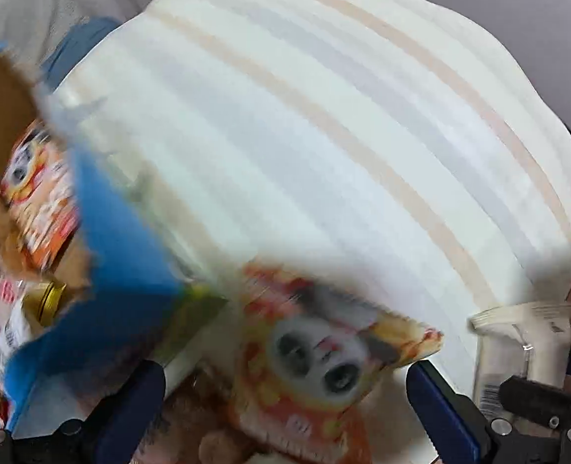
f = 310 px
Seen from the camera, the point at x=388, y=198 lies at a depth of 14.4 cm.
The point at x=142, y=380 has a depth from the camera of 8.2 cm.
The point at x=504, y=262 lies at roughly 13.0 cm from the camera.
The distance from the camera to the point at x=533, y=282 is 12.5 cm.
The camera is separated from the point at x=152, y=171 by 16.8 cm.
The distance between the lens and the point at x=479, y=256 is 13.3 cm.
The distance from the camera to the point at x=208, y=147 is 16.5 cm.
